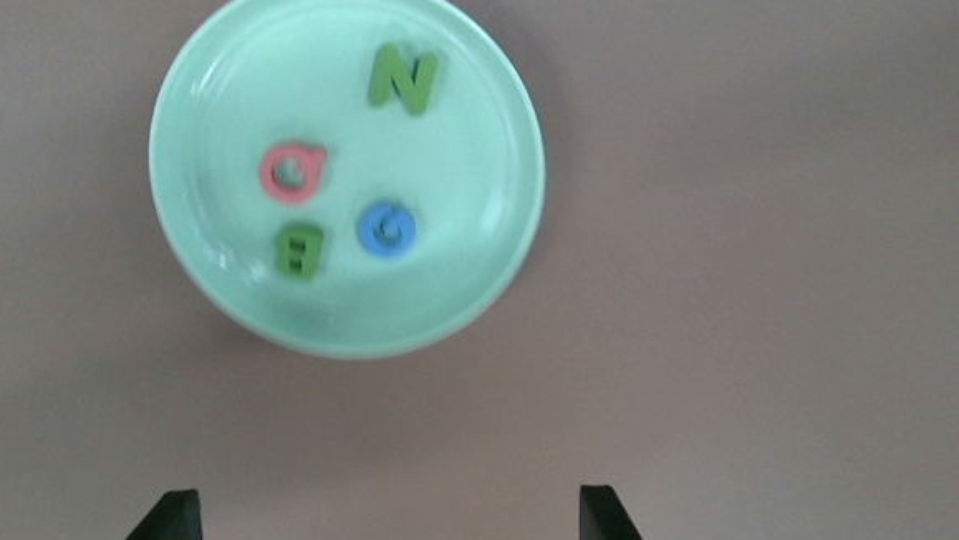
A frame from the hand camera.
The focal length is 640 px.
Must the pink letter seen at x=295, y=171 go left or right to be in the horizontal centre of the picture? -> Right
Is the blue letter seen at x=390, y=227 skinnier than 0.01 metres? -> No
